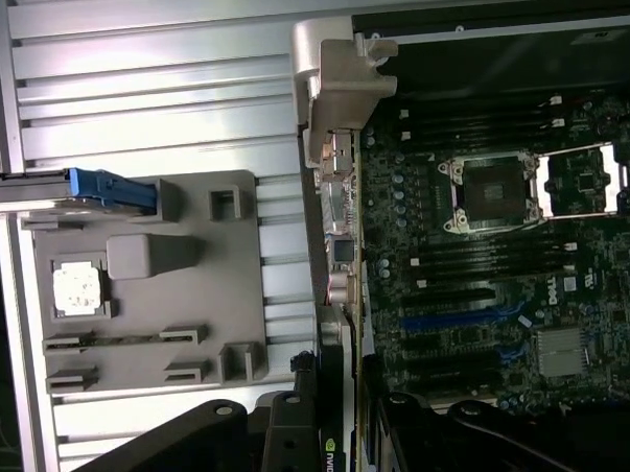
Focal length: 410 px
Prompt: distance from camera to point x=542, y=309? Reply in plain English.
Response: The camera sees point x=542, y=309 at a depth of 0.393 meters.

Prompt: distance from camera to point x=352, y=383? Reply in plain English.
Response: The camera sees point x=352, y=383 at a depth of 0.136 meters.

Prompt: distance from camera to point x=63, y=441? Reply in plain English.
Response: The camera sees point x=63, y=441 at a depth of 0.408 meters.

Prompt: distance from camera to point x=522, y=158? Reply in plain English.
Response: The camera sees point x=522, y=158 at a depth of 0.391 meters.

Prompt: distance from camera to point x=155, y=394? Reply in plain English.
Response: The camera sees point x=155, y=394 at a depth of 0.408 meters.

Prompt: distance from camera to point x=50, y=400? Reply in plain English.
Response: The camera sees point x=50, y=400 at a depth of 0.405 meters.

